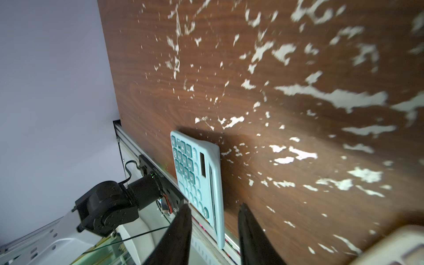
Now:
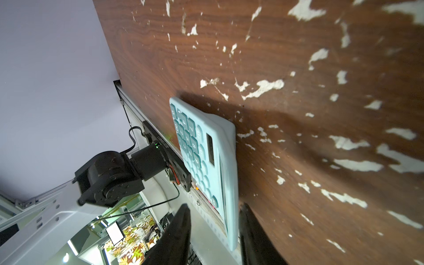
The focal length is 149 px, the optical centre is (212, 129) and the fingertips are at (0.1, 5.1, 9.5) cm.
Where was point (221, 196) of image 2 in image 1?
[211, 205]
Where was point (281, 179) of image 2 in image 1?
[251, 181]
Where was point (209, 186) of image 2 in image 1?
[201, 199]
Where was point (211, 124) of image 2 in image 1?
[203, 145]
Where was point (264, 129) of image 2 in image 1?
[237, 147]
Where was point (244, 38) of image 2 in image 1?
[221, 94]
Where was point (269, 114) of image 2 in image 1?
[239, 136]
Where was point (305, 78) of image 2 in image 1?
[254, 115]
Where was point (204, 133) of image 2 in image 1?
[198, 152]
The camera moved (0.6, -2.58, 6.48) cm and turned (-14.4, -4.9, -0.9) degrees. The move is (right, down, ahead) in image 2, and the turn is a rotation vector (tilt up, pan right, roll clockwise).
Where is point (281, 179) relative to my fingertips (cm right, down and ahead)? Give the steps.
Same point in image 1: (251, 181)
Lens distortion: small
Without the rotation = (251, 181) rotated by (14.4, 4.9, 0.9) degrees = (262, 143)
Shift in y = 143 − 179 = -36 px
Pixels from centre = 143 − 129 = 14 px
Depth = (focal length × move down − pixels from centre × move ahead) ÷ shift = (149 × (-2.58) − 14 × 6.48) ÷ (-36) = (-384.42 − 90.72) ÷ (-36) = -475.14 ÷ (-36) = 13.2 cm
Right of the camera ≈ 6.2 cm
Down from the camera ≈ 4.1 cm
From the fingertips = (right, down, depth) − fingertips = (6.2, 4.1, 13.2) − (0.1, 5.1, 9.5) = (6.1, -1.0, 3.7) cm
Is that point where the fingertips would close? no
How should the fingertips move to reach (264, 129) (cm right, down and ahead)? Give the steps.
Same point in image 1: (237, 147)
Lens distortion: small, but non-square pixels can throw off triangulation
Depth by eye ≈ 12.0 cm
Right of the camera = (x − centre x) × depth ÷ focal length = (264 − 212) × 12.0 ÷ 149 = 4.2 cm
Down from the camera = (y − centre y) × depth ÷ focal length = (129 − 129) × 12.0 ÷ 149 = 0.0 cm
From the fingertips = (right, down, depth) − fingertips = (4.2, 0.0, 12.0) − (0.1, 5.1, 9.5) = (4.1, -5.1, 2.5) cm
Is that point where the fingertips would close? no
